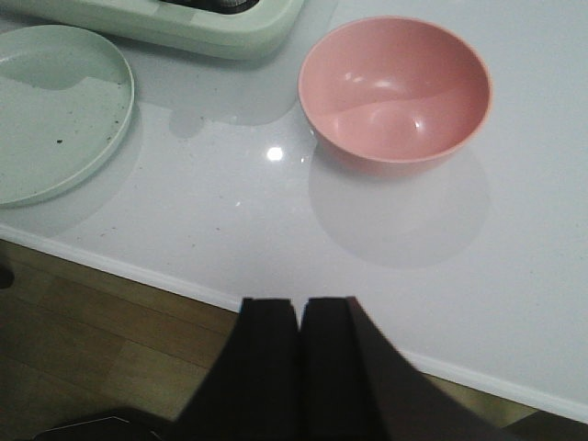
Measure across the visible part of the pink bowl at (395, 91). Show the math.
True size ≈ 13.3 cm
Opposite edges: (298, 80), (488, 100)
Apparent size = sqrt((488 - 298)^2 + (100 - 80)^2) = 191 px
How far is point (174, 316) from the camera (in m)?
1.12
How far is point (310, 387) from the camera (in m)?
0.08
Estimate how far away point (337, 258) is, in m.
0.32
